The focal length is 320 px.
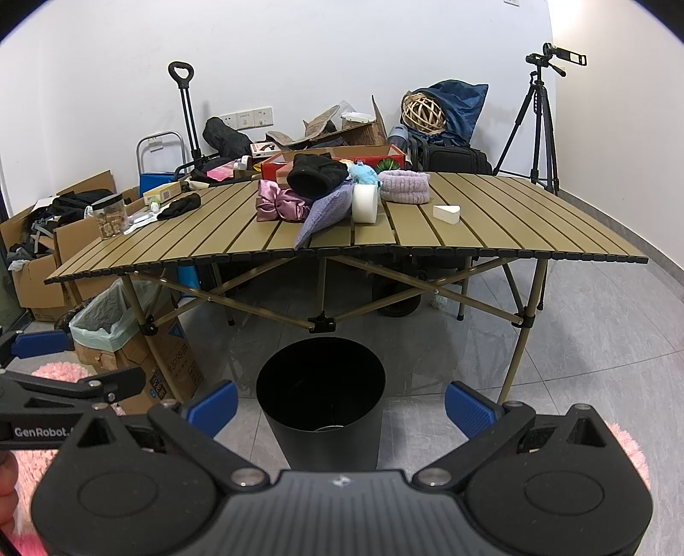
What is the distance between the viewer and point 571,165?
73.77 inches

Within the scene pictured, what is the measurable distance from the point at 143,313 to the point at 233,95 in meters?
1.160

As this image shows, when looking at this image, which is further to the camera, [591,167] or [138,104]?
[591,167]

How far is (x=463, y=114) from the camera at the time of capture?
1021 millimetres

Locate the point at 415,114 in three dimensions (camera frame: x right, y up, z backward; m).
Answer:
(0.293, 0.787, -1.093)

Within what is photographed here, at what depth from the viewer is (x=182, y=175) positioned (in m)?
1.322

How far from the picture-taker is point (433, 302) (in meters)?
1.124

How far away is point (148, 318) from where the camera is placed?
621 mm

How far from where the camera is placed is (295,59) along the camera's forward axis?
108.3 centimetres

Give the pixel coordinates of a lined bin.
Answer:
(103, 325)

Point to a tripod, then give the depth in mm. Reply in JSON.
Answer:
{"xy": [541, 111], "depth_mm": 910}

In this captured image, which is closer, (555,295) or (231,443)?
(231,443)

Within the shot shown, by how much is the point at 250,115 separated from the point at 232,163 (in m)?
0.366

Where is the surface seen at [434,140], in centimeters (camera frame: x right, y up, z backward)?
(36.5, 67.0, -110.5)

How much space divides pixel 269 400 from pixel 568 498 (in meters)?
0.546

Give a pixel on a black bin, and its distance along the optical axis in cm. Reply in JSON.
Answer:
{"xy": [321, 411], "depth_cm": 69.2}

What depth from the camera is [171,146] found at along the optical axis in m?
1.285

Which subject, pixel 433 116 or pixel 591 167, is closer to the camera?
pixel 433 116

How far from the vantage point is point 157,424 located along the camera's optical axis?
7.2cm

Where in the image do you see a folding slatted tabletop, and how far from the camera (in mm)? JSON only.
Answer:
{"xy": [492, 223], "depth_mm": 466}

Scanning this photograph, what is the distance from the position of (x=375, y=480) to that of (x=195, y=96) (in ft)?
5.542
